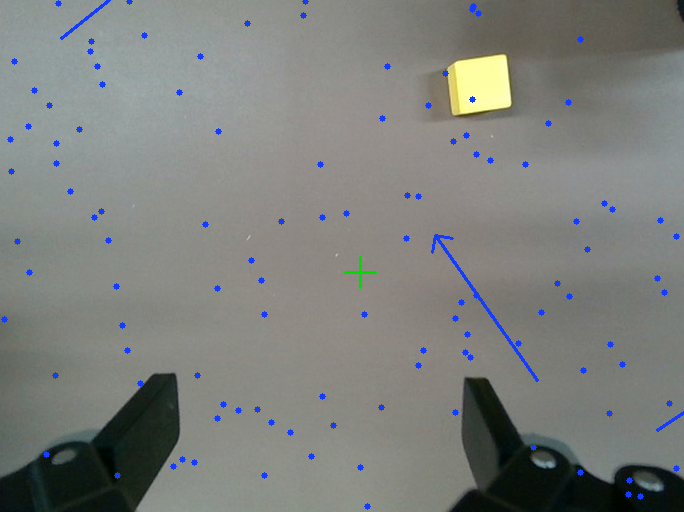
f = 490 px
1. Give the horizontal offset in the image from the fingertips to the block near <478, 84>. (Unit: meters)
Right by 0.129 metres.
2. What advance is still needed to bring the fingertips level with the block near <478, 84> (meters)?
0.314 metres.
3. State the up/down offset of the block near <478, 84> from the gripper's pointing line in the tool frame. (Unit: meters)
Up by 0.146 metres.
